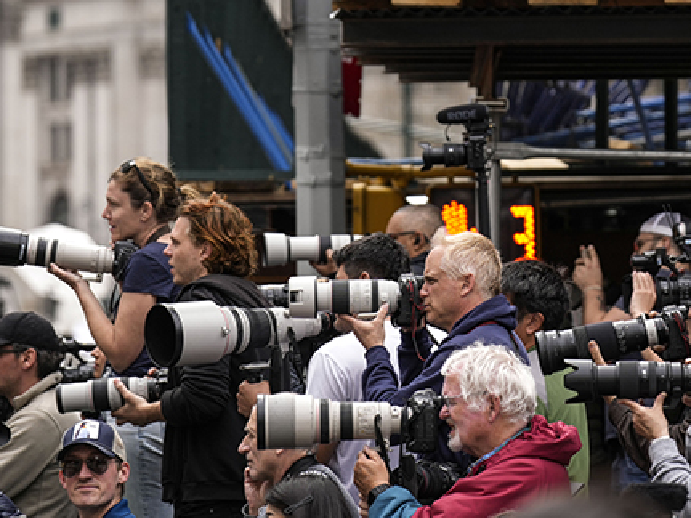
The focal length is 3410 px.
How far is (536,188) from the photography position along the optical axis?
2428 centimetres

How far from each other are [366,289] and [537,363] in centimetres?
154

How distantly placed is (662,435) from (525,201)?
12.2 metres

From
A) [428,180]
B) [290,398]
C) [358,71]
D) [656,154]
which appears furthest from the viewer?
[358,71]

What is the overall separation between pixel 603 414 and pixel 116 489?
151 inches

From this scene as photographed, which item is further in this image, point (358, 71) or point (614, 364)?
point (358, 71)

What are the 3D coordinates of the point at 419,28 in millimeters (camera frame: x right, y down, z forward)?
(426, -1333, 19690)

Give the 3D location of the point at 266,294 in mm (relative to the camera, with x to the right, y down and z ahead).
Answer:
(-330, 148, 14300)

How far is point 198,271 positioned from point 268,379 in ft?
3.92

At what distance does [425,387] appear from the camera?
41.8ft

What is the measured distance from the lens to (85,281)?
14.7m

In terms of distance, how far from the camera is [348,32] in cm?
1966

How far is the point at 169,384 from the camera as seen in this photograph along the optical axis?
537 inches

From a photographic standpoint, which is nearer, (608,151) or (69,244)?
(69,244)

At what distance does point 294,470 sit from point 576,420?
2.76 meters

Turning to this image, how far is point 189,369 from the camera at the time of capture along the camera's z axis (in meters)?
13.5

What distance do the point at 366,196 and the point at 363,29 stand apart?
20.4ft

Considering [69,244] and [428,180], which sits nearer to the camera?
[69,244]

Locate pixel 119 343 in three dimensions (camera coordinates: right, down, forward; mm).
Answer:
(-978, 368, 14749)

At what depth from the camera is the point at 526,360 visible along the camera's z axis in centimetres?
1337

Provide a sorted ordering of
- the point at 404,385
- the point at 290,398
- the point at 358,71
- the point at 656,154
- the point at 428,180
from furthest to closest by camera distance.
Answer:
the point at 358,71 > the point at 428,180 > the point at 656,154 > the point at 404,385 > the point at 290,398

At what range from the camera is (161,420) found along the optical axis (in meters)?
13.9

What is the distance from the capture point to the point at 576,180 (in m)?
25.3
